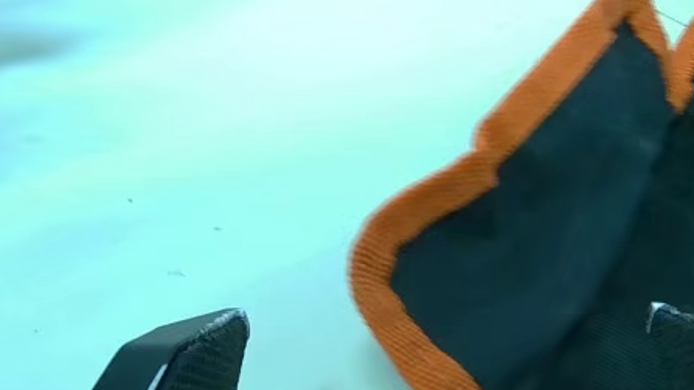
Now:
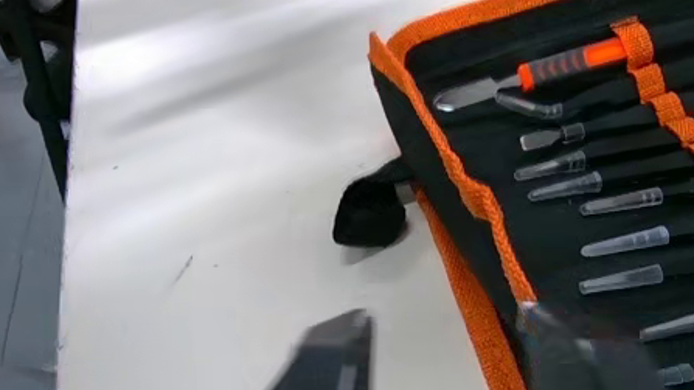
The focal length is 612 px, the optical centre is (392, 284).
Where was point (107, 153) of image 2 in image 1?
out of view
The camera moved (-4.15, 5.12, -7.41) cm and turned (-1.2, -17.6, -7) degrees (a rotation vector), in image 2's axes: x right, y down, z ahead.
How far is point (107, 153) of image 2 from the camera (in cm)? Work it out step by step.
Same point in image 1: out of view, so can't triangulate
Depth ≈ 26.2 cm
